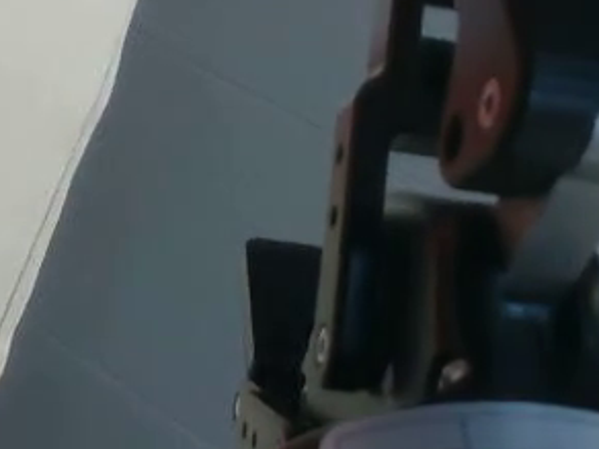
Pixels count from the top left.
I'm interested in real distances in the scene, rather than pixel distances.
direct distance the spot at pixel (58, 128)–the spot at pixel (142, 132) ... 0.76 m.
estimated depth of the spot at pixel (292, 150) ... 1.42 m.
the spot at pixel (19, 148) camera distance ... 0.73 m.
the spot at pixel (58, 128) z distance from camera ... 0.75 m.
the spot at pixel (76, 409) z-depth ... 1.60 m.
